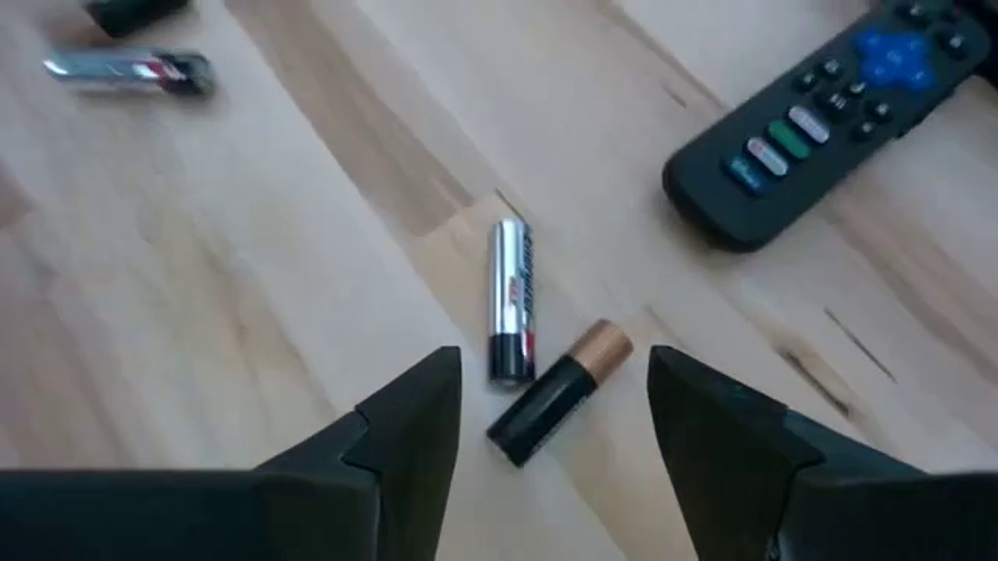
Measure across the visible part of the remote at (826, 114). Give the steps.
Physical size ≈ 3.9 cm
Edges: (792, 70), (863, 161)
Size in the image = √((863 − 792)² + (161 − 70)²) = 115 px
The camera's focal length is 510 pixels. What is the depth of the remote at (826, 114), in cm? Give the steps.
Distance from the camera = focal length × physical size ÷ size in the image = 510 × 3.9 ÷ 115 = 17.3 cm
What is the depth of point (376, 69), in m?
0.19
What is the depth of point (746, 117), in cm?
16.7
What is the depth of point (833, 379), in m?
0.16
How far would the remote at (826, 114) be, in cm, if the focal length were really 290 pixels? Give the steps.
Distance from the camera = focal length × physical size ÷ size in the image = 290 × 3.9 ÷ 115 = 9.8 cm
